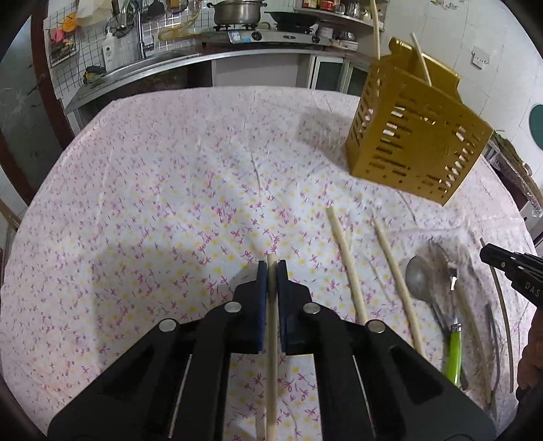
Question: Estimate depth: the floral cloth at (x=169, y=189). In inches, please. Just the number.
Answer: 7.1

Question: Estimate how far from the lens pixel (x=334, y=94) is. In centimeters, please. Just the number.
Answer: 37.4

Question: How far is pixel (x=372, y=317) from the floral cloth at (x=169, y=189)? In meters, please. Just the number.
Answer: 0.204

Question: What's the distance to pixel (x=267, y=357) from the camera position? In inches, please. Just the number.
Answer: 4.2

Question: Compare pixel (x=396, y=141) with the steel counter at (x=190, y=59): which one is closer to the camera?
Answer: pixel (x=396, y=141)

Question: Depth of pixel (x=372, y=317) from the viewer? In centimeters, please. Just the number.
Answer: 12.9

